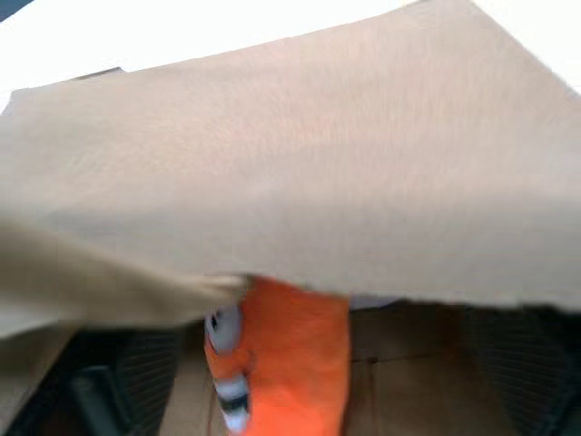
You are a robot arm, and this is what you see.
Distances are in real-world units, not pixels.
Prompt: Tell me how far it is between point 23,255 and point 75,274.
Response: 0.013 m

Prompt: Can you tell how far point 75,274 is from the camera?
(A) 0.130 m (B) 0.023 m (C) 0.041 m (D) 0.073 m
Response: D

Prompt: Depth estimate for point 122,335, please.
(A) 0.065 m (B) 0.146 m (C) 0.219 m (D) 0.097 m
Response: A

Prompt: Estimate depth: point 541,320.
(A) 0.133 m (B) 0.029 m (C) 0.062 m
Response: C

Prompt: Say how far point 122,335 is from point 541,320.
(A) 0.037 m (B) 0.075 m
Response: B

